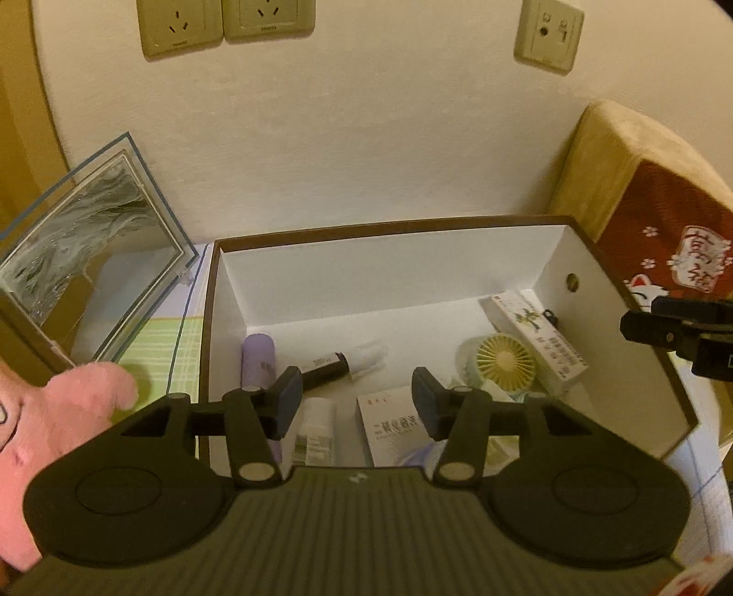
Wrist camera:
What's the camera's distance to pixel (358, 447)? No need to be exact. Roughly 26 centimeters.
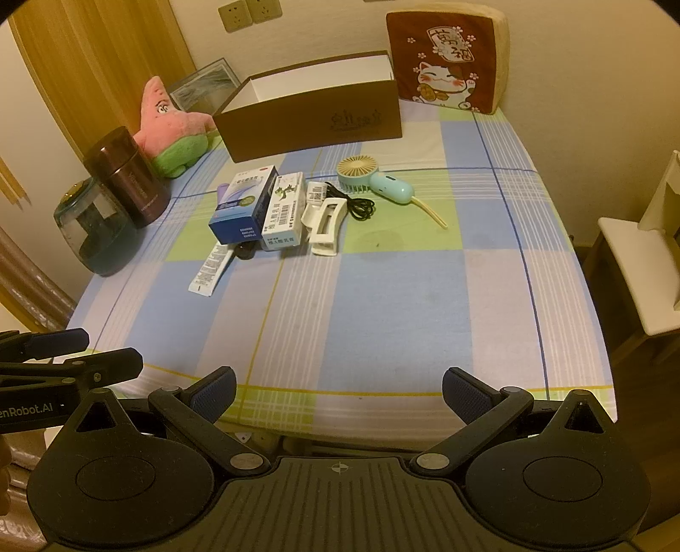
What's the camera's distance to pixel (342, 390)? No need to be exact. Roughly 30 centimeters.
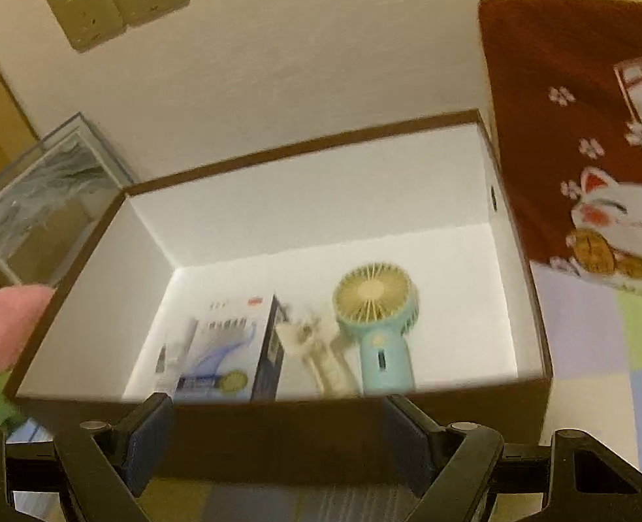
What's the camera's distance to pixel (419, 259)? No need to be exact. Roughly 43 centimeters.
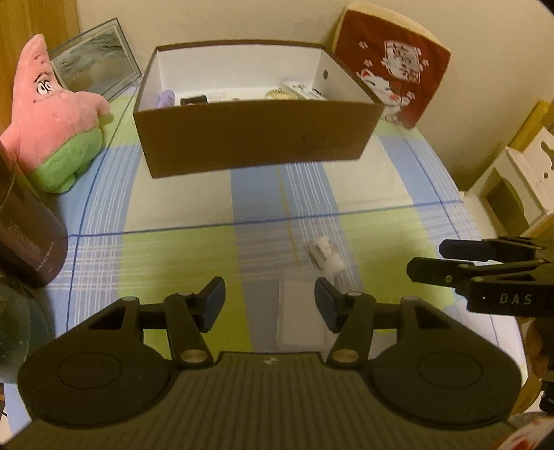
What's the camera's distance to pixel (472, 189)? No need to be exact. Roughly 90 centimeters.
